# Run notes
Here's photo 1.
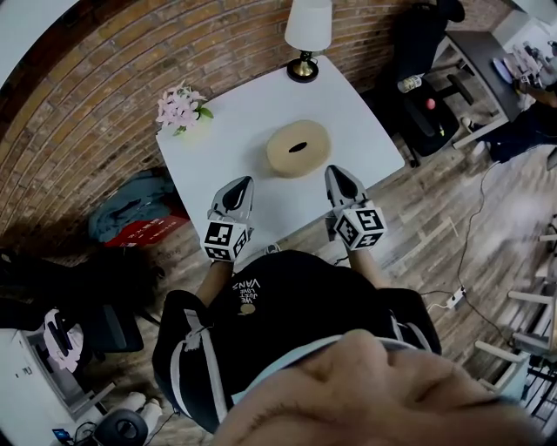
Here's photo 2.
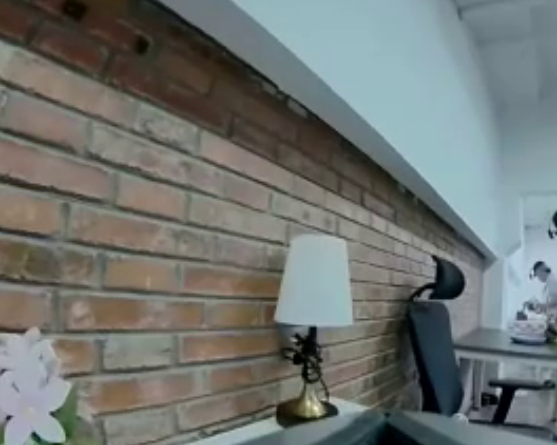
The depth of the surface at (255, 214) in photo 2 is 673 millimeters.
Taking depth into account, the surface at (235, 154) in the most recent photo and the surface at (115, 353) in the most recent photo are 404 millimeters apart.
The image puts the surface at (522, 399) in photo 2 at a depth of 2226 millimeters.
